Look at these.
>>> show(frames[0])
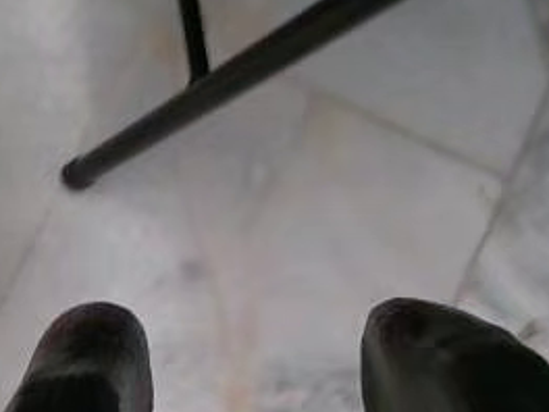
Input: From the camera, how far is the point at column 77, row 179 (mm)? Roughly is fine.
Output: 631 millimetres.
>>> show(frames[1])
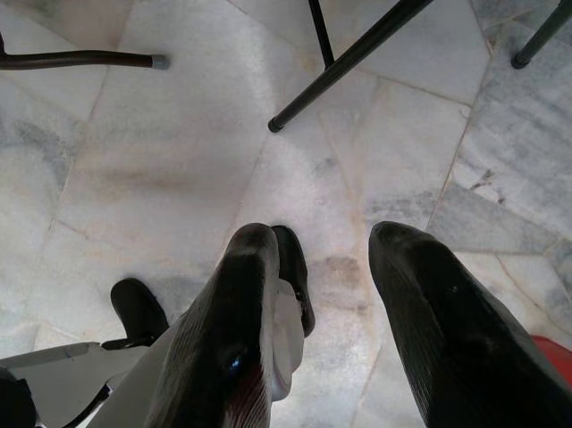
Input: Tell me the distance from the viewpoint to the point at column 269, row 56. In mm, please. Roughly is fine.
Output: 643 millimetres.
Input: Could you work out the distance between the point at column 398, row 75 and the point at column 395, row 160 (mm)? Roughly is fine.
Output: 150 millimetres.
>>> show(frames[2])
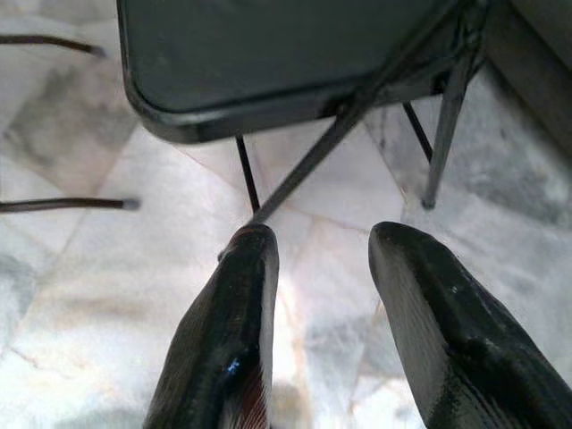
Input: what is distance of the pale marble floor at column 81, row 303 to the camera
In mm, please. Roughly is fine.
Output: 710 millimetres.
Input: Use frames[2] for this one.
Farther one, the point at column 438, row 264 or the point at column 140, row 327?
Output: The point at column 140, row 327.
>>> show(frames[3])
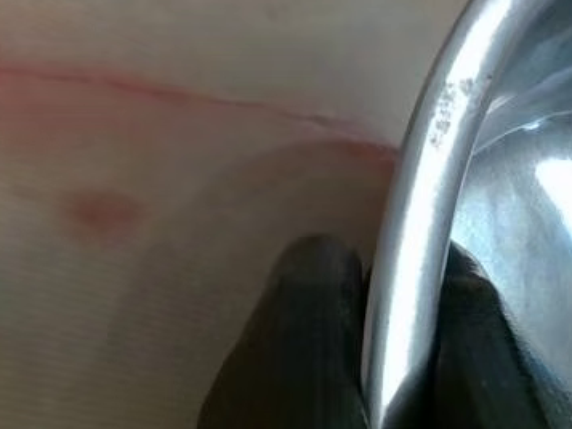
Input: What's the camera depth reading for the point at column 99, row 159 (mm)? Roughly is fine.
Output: 122 millimetres.
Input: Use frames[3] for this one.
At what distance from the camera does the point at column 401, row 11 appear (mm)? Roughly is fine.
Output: 173 millimetres.
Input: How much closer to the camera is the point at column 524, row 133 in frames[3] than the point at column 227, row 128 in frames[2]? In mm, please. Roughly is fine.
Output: 217 millimetres.
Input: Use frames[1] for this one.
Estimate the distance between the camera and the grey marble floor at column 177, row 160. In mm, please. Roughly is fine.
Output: 655 millimetres.
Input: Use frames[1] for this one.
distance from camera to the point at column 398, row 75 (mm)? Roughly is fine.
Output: 630 millimetres.
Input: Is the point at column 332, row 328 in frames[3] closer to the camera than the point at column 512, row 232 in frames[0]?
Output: Yes.
